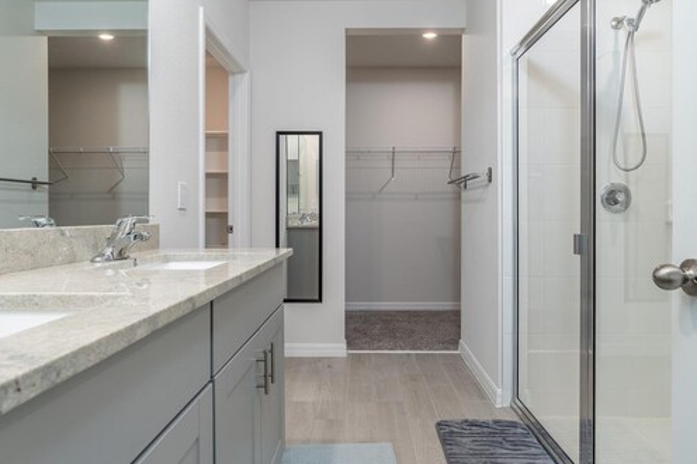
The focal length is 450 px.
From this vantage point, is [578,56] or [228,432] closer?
[228,432]

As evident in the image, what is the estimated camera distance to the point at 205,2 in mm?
2355

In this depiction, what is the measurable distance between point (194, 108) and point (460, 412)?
6.62 feet

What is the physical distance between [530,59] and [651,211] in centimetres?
101

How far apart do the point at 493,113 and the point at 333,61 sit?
1.31 meters

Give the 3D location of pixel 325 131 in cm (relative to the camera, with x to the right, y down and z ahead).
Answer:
(-16, -72, 317)

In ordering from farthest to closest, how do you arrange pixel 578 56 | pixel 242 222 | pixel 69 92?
pixel 242 222, pixel 578 56, pixel 69 92

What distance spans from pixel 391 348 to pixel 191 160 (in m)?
2.02

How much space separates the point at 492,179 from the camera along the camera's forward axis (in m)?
2.40

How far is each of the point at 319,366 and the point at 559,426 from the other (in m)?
1.59

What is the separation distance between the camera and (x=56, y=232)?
1.27 m

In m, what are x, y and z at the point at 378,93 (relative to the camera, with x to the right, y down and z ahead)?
(0.32, -1.46, 4.66)

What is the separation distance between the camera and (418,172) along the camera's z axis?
4696 millimetres

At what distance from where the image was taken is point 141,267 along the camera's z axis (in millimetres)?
1320

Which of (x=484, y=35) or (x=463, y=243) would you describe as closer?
(x=484, y=35)

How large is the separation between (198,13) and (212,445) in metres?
2.07

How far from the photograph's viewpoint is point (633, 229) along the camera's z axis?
59.1 inches

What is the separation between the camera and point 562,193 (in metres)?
1.83

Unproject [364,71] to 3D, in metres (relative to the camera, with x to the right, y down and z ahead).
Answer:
(0.18, -1.70, 4.66)

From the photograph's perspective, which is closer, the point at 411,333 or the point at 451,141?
the point at 411,333

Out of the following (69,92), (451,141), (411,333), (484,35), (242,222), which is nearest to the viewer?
(69,92)

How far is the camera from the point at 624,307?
59.6 inches

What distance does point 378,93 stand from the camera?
4.66 m
